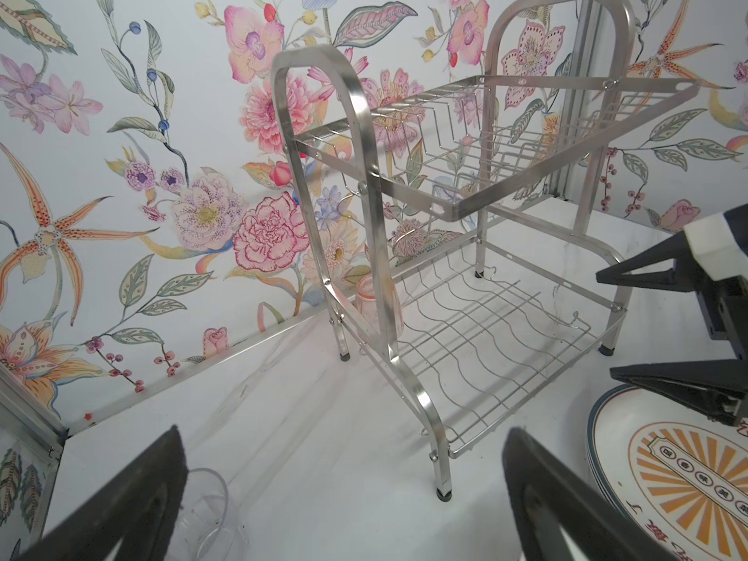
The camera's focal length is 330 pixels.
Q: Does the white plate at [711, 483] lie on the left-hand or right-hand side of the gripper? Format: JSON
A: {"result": "right"}
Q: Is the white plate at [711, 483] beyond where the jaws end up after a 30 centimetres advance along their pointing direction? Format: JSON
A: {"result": false}
